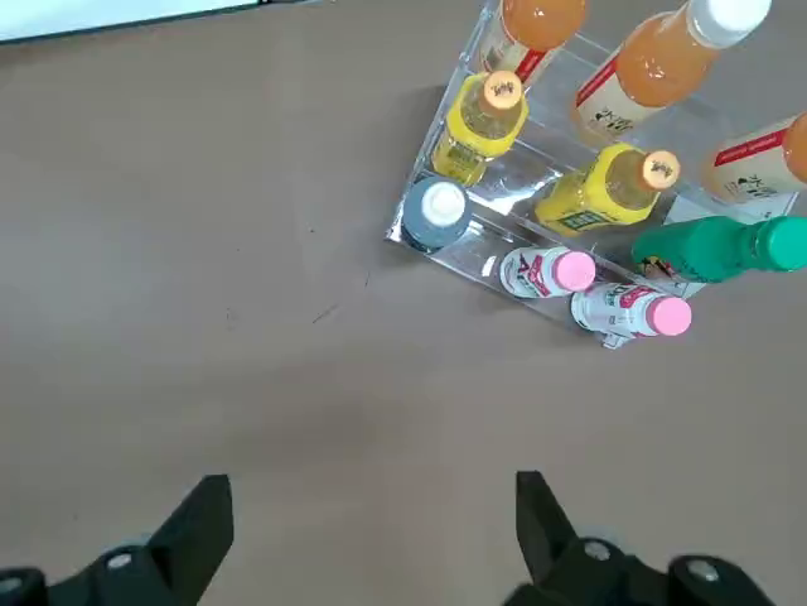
Input: Would the gripper still be short of the green bottle at (710, 249) after advancing 0.2 metres in the direction it points?
1) Yes
2) No
Output: 1
Input: Along the approach axis only, how far from the fingertips to the cap at (724, 22)?
1) 0.15 metres
2) 0.07 metres
3) 0.33 metres
4) 0.04 metres
Output: 1
Input: Determine the left-right offset of the cap at (724, 22) from the fingertips.
1) right 0.20 metres
2) left 0.20 metres
Output: 1
